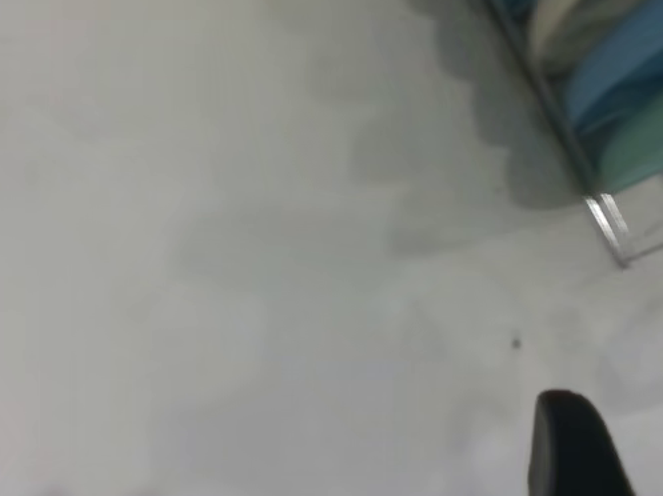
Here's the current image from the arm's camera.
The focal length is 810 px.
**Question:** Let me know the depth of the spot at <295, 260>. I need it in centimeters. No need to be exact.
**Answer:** 33 cm

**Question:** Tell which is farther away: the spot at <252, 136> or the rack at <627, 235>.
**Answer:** the rack at <627, 235>

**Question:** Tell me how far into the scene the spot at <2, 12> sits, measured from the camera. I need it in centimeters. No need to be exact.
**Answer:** 29 cm

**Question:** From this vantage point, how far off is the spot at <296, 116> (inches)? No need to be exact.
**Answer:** 14 in

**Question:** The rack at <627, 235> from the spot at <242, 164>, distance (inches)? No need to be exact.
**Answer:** 9 in

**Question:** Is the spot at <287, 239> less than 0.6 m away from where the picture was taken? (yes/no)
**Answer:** yes

